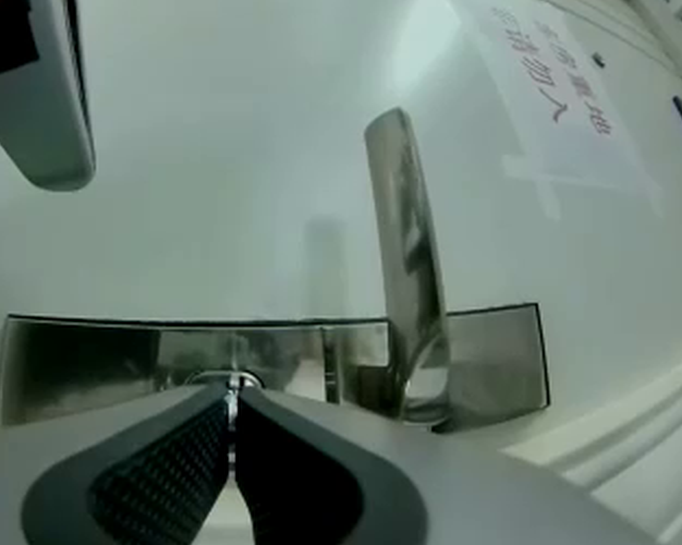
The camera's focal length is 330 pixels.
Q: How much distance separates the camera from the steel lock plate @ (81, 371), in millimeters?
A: about 131 millimeters
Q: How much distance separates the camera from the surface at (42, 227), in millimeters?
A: about 141 millimeters
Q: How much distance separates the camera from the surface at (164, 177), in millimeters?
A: about 172 millimeters
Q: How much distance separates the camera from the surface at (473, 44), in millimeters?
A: about 299 millimeters
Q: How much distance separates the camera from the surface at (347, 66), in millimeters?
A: about 237 millimeters
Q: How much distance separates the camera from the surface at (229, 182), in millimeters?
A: about 185 millimeters
